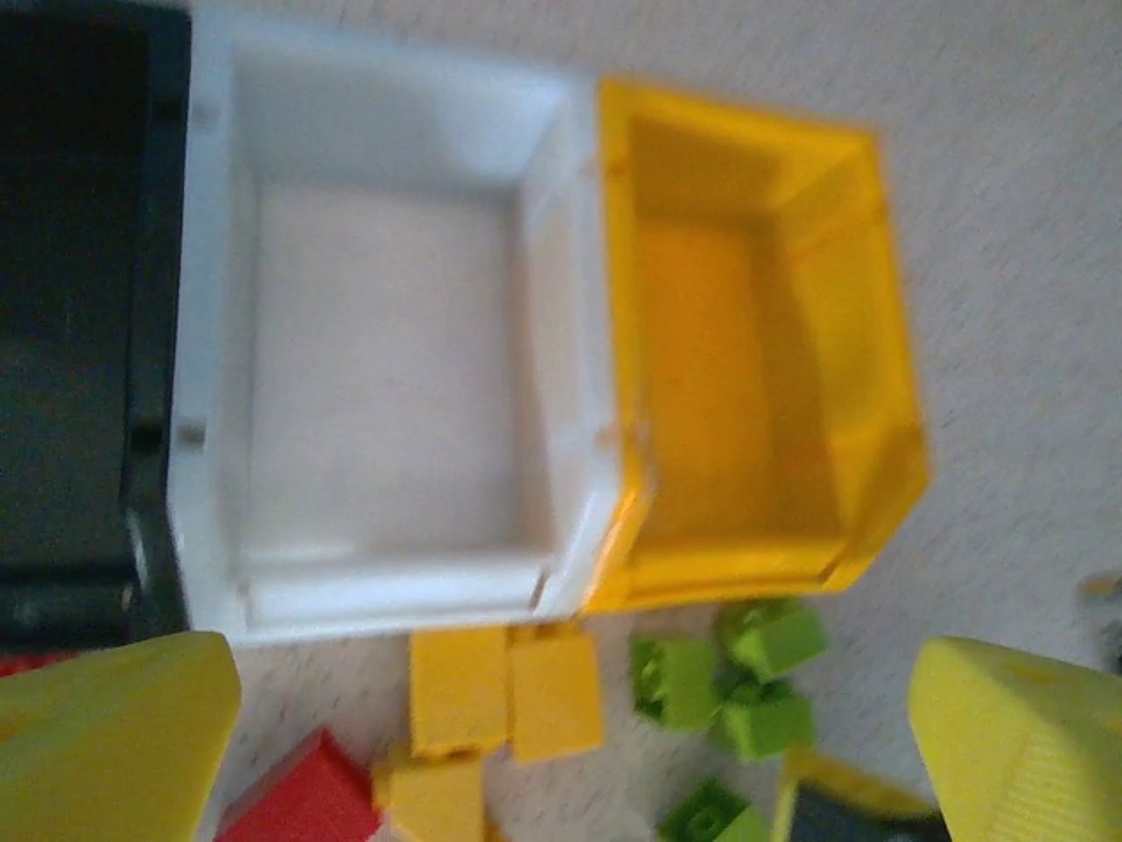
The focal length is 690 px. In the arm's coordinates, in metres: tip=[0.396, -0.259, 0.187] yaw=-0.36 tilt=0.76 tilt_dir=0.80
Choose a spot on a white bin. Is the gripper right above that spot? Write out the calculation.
White bin: pixel (395, 588)
Where the gripper would land: (420, 611)
Gap right in the picture: about -0.009 m
Gap up in the picture: about 0.007 m
Picture right, in the arm's axes = (cos(yaw), sin(yaw)) = (cos(-0.36), sin(-0.36)) = (0.936, -0.352)
Picture up, in the arm's axes = (-sin(yaw), cos(yaw)) = (0.352, 0.936)
Move = gap right * picture right + gap up * picture up = -0.009 * (0.936, -0.352) + 0.007 * (0.352, 0.936) = (-0.006, 0.010) m
Target = tip + move = (0.396, -0.259) + (-0.006, 0.010) = (0.390, -0.249) m
Length of the move = sqrt((-0.006)^2 + 0.010^2) = 0.012 m
Lined up (within 0.02 m)? 0.012 < 0.02, so yes
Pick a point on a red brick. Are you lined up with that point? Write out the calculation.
Red brick: pixel (307, 800)
Where the gripper would land: (420, 611)
Gap right in the picture: about -0.030 m
Gap up in the picture: about -0.055 m
Picture right, in the arm's axes = (cos(yaw), sin(yaw)) = (cos(-0.36), sin(-0.36)) = (0.936, -0.352)
Picture up, in the arm's axes = (-sin(yaw), cos(yaw)) = (0.352, 0.936)
Move = gap right * picture right + gap up * picture up = -0.030 * (0.936, -0.352) + (-0.055) * (0.352, 0.936) = (-0.047, -0.041) m
Target = tip + move = (0.396, -0.259) + (-0.047, -0.041) = (0.349, -0.300) m
Length of the move = sqrt((-0.047)^2 + (-0.041)^2) = 0.062 m
Lined up (within 0.02 m)? 0.062 >= 0.02, so no
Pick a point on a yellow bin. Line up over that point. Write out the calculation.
Yellow bin: pixel (735, 570)
Where the gripper would land: (420, 611)
Gap right in the picture: about 0.116 m
Gap up in the picture: about 0.013 m
Picture right, in the arm's axes = (cos(yaw), sin(yaw)) = (cos(-0.36), sin(-0.36)) = (0.936, -0.352)
Picture up, in the arm's axes = (-sin(yaw), cos(yaw)) = (0.352, 0.936)
Move = gap right * picture right + gap up * picture up = 0.116 * (0.936, -0.352) + 0.013 * (0.352, 0.936) = (0.113, -0.029) m
Target = tip + move = (0.396, -0.259) + (0.113, -0.029) = (0.509, -0.288) m
Length of the move = sqrt(0.113^2 + (-0.029)^2) = 0.117 m
Lined up already (within 0.02 m)? 0.117 >= 0.02, so no
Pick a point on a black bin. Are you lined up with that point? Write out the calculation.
Black bin: pixel (71, 351)
Where the gripper would land: (420, 611)
Gap right in the picture: about -0.117 m
Gap up in the picture: about 0.085 m
Picture right, in the arm's axes = (cos(yaw), sin(yaw)) = (cos(-0.36), sin(-0.36)) = (0.936, -0.352)
Picture up, in the arm's axes = (-sin(yaw), cos(yaw)) = (0.352, 0.936)
Move = gap right * picture right + gap up * picture up = -0.117 * (0.936, -0.352) + 0.085 * (0.352, 0.936) = (-0.080, 0.121) m
Target = tip + move = (0.396, -0.259) + (-0.080, 0.121) = (0.316, -0.138) m
Length of the move = sqrt((-0.080)^2 + 0.121^2) = 0.145 m
Lined up (within 0.02 m)? 0.145 >= 0.02, so no
